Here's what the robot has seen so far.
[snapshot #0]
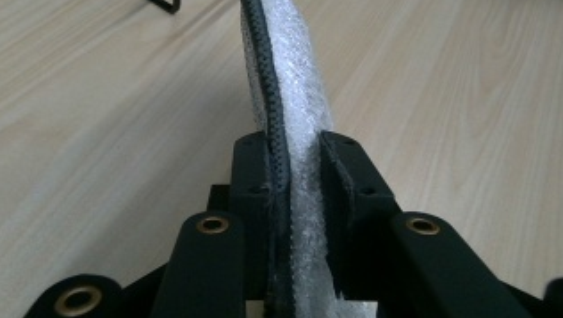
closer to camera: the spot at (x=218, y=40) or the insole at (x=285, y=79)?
The insole at (x=285, y=79)

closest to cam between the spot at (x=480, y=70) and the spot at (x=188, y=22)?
The spot at (x=188, y=22)

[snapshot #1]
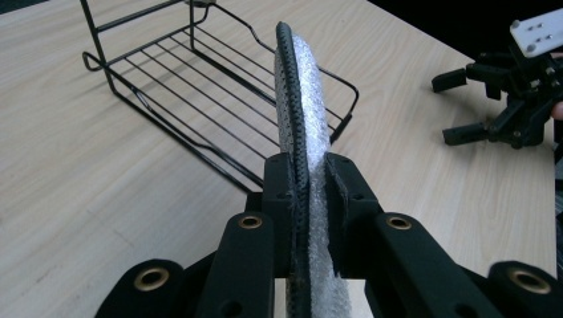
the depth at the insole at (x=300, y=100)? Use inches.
Approximately 4.6 inches

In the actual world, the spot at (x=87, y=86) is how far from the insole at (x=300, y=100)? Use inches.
Approximately 9.9 inches

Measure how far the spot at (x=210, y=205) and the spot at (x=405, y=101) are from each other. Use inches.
Approximately 11.4 inches

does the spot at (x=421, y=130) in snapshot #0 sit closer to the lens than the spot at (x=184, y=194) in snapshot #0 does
No

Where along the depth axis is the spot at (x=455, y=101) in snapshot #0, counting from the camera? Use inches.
Approximately 9.6 inches

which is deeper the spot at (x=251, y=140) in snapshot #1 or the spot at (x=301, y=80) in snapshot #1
The spot at (x=251, y=140) in snapshot #1

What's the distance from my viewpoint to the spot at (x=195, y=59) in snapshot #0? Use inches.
Approximately 7.9 inches

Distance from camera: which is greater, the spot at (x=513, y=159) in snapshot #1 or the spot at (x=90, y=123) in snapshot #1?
The spot at (x=513, y=159) in snapshot #1

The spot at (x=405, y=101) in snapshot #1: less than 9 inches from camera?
No

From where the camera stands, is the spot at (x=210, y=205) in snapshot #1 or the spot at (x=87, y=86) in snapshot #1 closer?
The spot at (x=210, y=205) in snapshot #1

